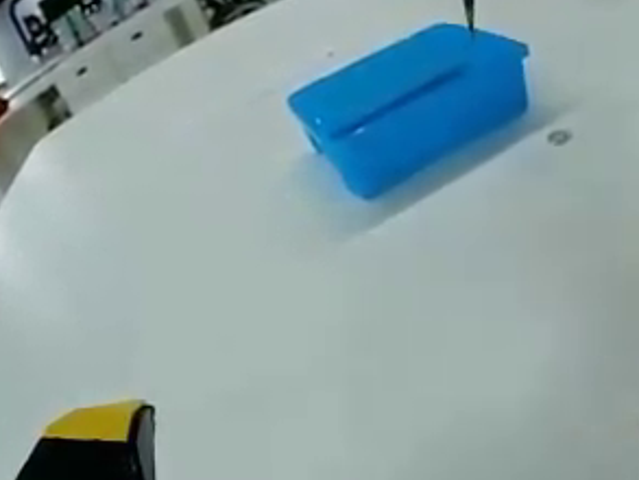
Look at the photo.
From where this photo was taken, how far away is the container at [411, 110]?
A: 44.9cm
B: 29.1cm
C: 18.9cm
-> B
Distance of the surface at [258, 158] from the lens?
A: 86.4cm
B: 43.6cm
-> B
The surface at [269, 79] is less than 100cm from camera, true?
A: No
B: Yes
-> B
